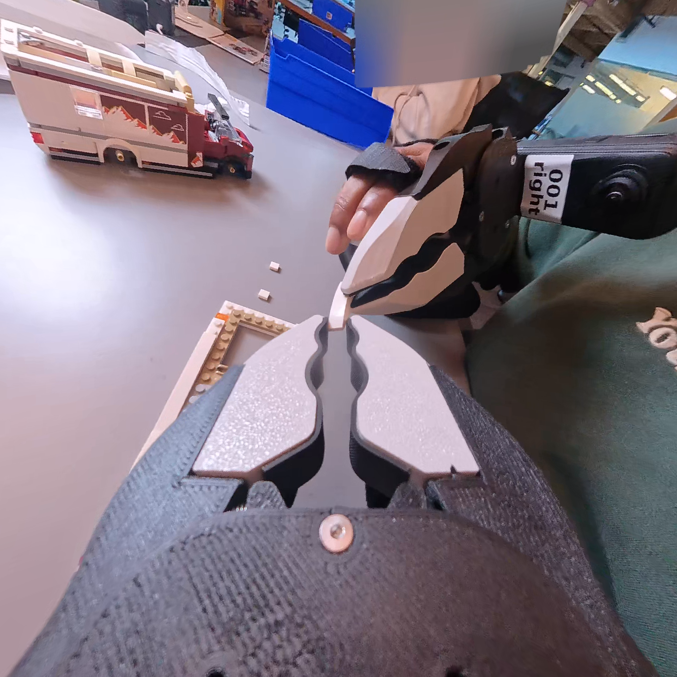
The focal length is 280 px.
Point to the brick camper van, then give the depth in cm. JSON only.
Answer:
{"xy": [110, 113], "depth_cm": 23.7}

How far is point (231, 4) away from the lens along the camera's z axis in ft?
3.148

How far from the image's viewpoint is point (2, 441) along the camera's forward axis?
0.127 m

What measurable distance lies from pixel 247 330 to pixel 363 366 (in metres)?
0.142

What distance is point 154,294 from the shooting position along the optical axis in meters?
0.201

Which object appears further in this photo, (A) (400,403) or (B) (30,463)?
(B) (30,463)

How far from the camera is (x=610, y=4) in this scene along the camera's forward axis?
4.208 m

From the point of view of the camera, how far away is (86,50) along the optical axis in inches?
9.34

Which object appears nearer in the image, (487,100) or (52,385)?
(52,385)

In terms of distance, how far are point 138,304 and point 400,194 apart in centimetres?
18.1

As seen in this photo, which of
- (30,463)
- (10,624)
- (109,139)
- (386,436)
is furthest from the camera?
(109,139)

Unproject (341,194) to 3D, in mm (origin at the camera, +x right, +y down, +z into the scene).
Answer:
(2, -87, 170)

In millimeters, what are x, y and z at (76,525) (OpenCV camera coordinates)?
(-111, 79, 120)

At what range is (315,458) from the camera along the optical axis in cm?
7.4

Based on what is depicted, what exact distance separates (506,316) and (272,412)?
0.902 ft

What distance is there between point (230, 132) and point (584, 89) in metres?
6.761

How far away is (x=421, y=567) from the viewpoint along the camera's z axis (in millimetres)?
46

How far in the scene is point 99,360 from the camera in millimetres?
162
